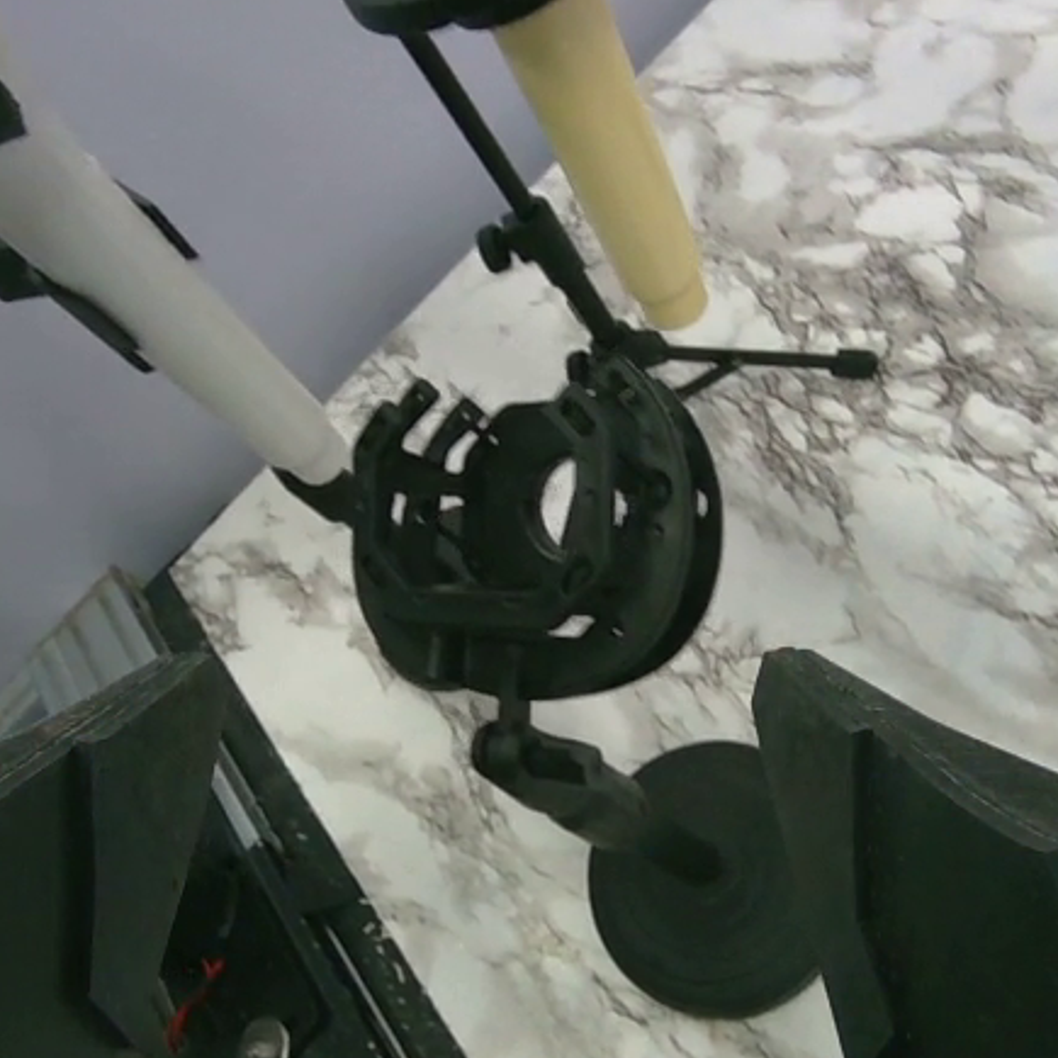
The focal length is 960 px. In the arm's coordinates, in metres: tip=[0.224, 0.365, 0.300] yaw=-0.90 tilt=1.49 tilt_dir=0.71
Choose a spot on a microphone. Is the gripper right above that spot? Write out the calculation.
Microphone: at (44, 198)
Where the gripper would land: (851, 979)
Error right in the picture ≈ -0.119 m
Error up in the picture ≈ 0.159 m
Picture right, in the arm's axes = (cos(yaw), sin(yaw)) = (cos(-0.90), sin(-0.90)) = (0.622, -0.783)
Picture up, in the arm's axes = (-sin(yaw), cos(yaw)) = (0.783, 0.622)
Move = error right * picture right + error up * picture up = -0.119 * (0.622, -0.783) + 0.159 * (0.783, 0.622) = (0.050, 0.192) m
Target = tip + move = (0.224, 0.365) + (0.050, 0.192) = (0.274, 0.557) m
Length of the move = sqrt(0.050^2 + 0.192^2) = 0.198 m
Lined up (within 0.02 m)? 0.198 >= 0.02, so no
